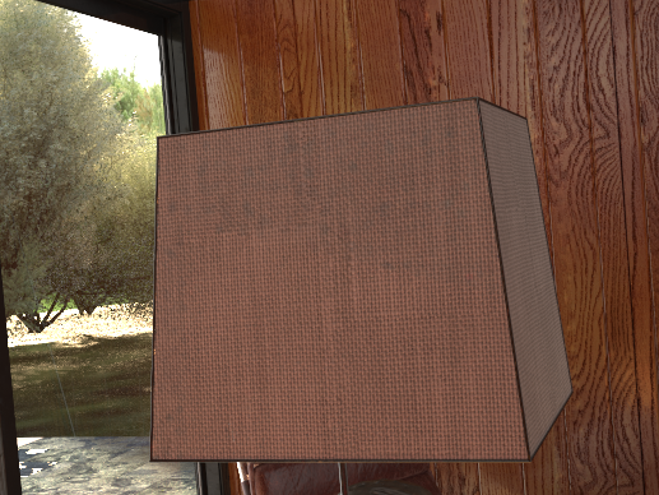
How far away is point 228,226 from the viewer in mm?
932

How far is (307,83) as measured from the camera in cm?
323

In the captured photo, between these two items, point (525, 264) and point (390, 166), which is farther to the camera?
point (525, 264)

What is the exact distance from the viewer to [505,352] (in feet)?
2.83

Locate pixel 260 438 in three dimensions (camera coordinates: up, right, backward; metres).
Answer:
(-0.16, -0.06, -0.92)

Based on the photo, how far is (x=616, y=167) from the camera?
118 inches

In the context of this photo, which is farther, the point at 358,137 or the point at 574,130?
the point at 574,130

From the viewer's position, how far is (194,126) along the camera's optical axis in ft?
10.8

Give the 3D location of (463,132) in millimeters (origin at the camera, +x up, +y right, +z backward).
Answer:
(87, 101, -877)

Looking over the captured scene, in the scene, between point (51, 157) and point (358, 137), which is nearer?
point (358, 137)

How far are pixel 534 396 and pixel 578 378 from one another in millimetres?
2195

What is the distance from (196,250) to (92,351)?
1.89 m

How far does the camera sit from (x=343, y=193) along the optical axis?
0.90m

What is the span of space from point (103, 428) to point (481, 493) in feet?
3.49

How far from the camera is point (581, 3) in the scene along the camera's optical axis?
3.01m

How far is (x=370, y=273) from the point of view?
2.94 feet

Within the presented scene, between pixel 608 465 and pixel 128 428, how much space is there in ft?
4.14

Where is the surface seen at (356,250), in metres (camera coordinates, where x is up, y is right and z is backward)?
(0.00, 0.02, -0.90)

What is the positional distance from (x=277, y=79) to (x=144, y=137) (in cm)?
42

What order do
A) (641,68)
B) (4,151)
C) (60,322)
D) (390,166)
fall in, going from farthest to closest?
1. (641,68)
2. (60,322)
3. (4,151)
4. (390,166)

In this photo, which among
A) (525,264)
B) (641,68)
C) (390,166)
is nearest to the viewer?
(390,166)

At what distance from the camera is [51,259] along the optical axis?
103 inches

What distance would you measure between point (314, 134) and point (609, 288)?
2238mm
